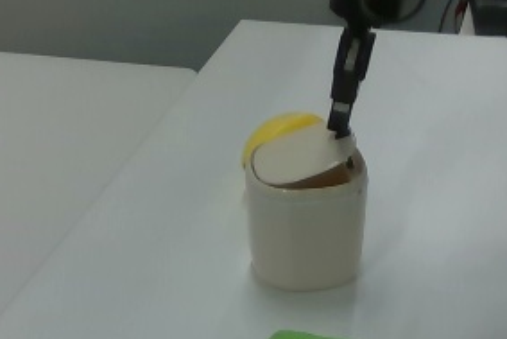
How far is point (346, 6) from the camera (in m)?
1.098
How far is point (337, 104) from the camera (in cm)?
117.3
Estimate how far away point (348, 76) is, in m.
1.109
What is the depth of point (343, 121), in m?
1.181
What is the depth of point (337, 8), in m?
1.107
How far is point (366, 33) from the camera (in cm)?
110.4
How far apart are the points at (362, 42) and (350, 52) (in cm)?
1.6
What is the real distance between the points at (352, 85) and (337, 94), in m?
0.030
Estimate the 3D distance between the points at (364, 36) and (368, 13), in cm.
2.4
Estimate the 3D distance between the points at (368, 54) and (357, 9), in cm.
5.5
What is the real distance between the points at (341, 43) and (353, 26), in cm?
3.3
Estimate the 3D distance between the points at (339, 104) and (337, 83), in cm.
4.9
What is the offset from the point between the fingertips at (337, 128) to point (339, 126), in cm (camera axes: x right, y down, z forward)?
0.0, 0.1, -1.5
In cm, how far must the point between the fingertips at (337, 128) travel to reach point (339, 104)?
3.5
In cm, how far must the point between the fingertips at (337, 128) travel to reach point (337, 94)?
5.9
